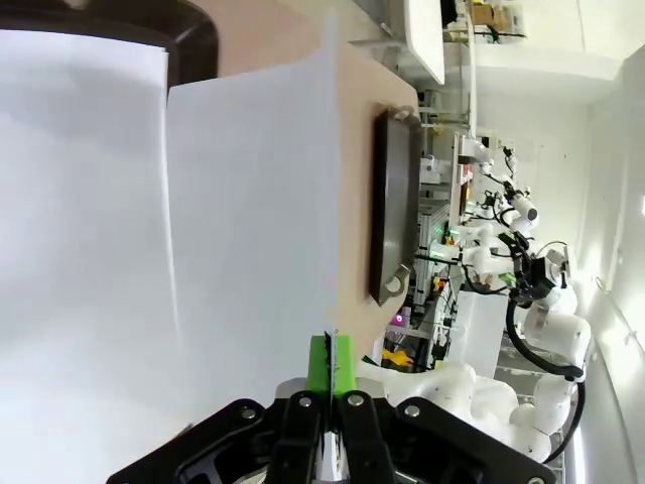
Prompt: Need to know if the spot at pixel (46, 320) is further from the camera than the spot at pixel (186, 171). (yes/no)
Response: no

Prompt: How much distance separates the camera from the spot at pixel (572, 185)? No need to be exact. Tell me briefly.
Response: The depth is 4.2 metres.

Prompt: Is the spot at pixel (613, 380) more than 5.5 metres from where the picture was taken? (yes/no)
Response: no

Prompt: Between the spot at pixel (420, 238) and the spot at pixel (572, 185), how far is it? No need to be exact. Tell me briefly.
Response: Looks like 3.6 metres.

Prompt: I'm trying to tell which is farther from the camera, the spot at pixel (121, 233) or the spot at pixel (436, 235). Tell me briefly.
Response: The spot at pixel (436, 235) is farther.

